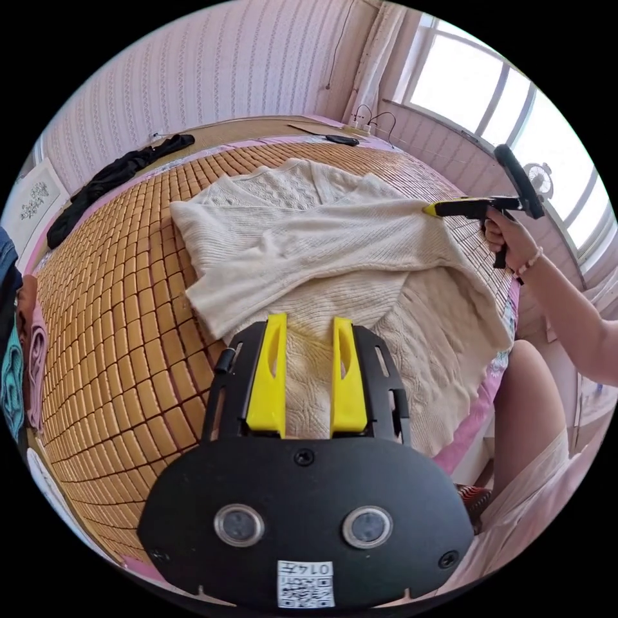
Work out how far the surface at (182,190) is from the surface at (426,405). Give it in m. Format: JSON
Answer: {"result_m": 0.599}
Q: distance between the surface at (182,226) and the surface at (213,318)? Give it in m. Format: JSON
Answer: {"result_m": 0.176}
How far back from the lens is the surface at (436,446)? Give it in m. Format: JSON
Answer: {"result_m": 0.149}
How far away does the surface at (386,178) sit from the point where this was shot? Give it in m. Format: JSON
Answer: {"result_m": 0.469}
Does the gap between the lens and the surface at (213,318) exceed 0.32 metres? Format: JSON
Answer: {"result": false}
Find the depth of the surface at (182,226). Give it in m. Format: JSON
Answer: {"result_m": 0.216}
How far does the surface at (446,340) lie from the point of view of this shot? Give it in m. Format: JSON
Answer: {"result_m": 0.212}
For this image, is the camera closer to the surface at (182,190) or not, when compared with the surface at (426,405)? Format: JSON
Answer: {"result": false}
